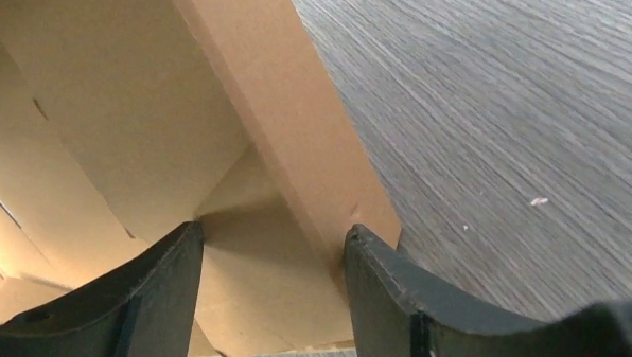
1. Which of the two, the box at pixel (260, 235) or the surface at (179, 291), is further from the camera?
The box at pixel (260, 235).
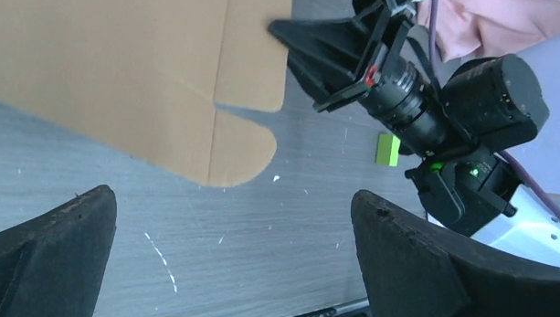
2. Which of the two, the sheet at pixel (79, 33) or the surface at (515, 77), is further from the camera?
The surface at (515, 77).
